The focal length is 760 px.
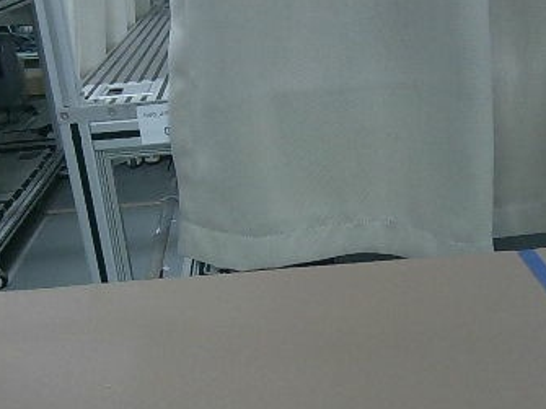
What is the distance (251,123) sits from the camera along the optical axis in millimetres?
973

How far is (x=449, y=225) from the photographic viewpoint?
99.9 cm

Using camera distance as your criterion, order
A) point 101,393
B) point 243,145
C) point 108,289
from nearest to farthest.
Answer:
point 101,393, point 108,289, point 243,145

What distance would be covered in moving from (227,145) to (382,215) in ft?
0.779

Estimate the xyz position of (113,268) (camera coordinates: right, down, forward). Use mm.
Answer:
(-223, 89, 1062)

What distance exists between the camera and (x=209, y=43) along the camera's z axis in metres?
0.936

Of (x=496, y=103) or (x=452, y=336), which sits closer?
(x=452, y=336)

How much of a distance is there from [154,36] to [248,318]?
1.215 m

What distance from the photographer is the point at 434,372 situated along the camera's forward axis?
32.2 centimetres

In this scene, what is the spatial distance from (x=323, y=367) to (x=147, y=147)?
71.4 centimetres

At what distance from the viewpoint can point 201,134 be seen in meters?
0.971

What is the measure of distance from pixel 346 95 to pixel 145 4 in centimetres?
102.7

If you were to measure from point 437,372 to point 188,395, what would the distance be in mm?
108

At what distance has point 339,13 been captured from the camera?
94.8 centimetres

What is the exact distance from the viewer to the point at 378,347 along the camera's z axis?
0.344m

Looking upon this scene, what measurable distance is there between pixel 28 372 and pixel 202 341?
8.1cm

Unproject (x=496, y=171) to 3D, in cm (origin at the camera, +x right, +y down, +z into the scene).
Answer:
(30.2, -4.4, 101.9)

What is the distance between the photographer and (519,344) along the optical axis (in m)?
0.337

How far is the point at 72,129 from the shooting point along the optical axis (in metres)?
0.998

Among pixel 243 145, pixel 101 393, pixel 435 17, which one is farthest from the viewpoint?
pixel 243 145

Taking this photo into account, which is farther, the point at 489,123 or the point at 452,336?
the point at 489,123

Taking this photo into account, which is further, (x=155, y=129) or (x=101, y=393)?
(x=155, y=129)

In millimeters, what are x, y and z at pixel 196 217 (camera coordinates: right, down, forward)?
(-103, 18, 1020)
